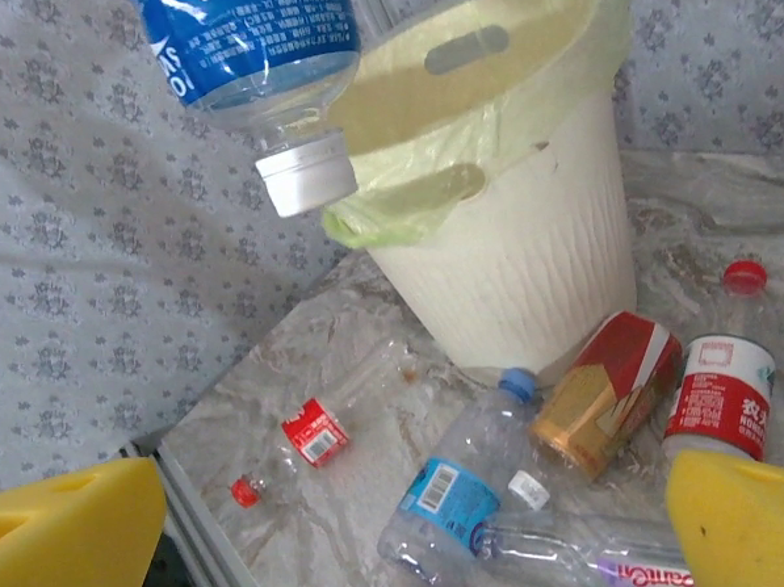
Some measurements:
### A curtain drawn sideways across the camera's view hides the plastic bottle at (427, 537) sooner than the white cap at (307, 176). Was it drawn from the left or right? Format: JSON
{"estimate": "right"}

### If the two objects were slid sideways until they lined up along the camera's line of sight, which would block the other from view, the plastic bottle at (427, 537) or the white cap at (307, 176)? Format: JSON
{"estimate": "the white cap"}

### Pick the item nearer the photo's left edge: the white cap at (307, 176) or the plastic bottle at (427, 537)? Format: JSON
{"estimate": "the white cap"}

